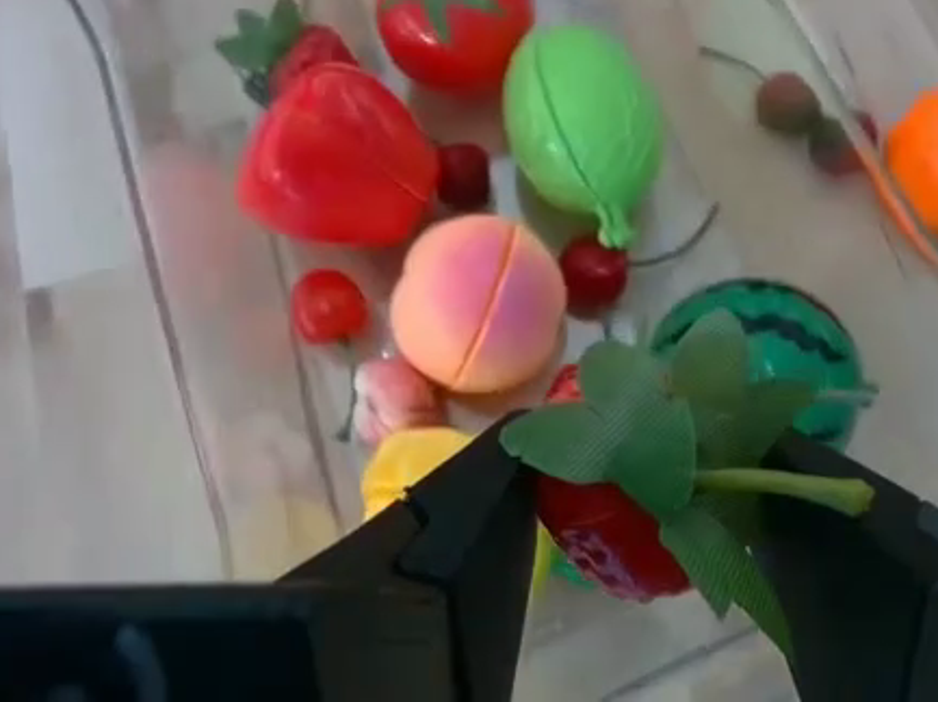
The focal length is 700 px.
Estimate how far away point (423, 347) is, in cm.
20.2
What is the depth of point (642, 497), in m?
0.086
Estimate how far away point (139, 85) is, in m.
0.272
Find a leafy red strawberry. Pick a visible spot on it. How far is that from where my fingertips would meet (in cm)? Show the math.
Where the fingertips would meet: pixel (638, 441), depth ~ 11.0 cm
Leafy red strawberry: pixel (622, 518), depth ~ 8.9 cm
Forward = object depth - fingertip depth = 8.9 - 11.0 = -2.1 cm
Right of the fingertips ~ -0.4 cm
Down from the fingertips ~ 0.6 cm
Total distance = sqrt(forward**2 + right**2 + down**2) = sqrt((-2.1)**2 + (-0.4)**2 + 0.6**2) = 2.2 cm
